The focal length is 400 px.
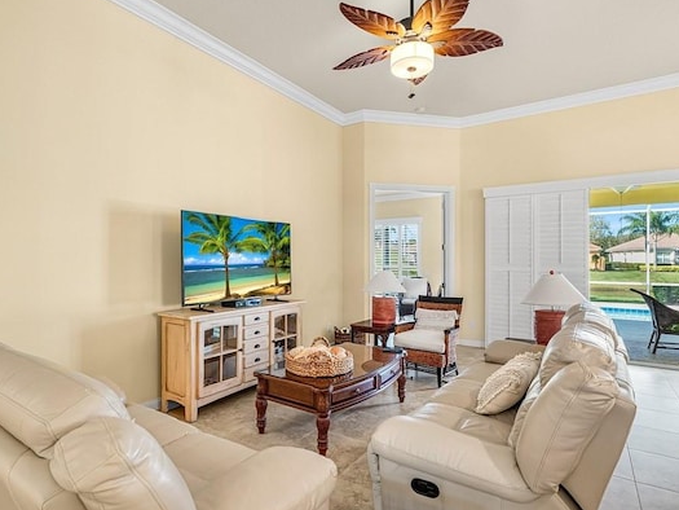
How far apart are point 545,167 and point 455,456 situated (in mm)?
4828

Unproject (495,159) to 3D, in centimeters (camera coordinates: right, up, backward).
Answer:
(219, 134, -570)

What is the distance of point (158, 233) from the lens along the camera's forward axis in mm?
3300

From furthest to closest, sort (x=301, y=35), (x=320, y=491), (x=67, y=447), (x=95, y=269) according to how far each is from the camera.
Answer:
(x=301, y=35), (x=95, y=269), (x=320, y=491), (x=67, y=447)

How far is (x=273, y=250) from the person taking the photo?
4.18 m

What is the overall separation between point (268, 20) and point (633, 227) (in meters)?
8.02

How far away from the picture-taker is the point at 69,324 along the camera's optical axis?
8.84ft

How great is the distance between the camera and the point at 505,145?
18.5ft

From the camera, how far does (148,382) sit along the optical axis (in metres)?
3.22

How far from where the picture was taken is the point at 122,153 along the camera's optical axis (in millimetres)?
3031

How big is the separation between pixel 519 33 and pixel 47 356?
4641mm

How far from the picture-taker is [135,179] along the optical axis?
312cm

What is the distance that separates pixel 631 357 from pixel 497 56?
4216mm

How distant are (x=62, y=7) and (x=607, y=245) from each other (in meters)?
9.42

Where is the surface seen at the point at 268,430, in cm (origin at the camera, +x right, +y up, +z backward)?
(-54, -131, -294)

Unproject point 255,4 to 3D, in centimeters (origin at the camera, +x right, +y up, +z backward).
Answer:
(-68, 202, -320)

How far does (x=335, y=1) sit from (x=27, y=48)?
2205 millimetres

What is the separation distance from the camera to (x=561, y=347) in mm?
1746

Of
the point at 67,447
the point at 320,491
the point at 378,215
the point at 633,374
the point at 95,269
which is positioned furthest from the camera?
the point at 378,215

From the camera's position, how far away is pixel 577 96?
5.09 metres

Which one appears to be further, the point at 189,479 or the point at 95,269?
the point at 95,269

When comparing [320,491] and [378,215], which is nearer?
[320,491]

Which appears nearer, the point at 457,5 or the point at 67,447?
the point at 67,447
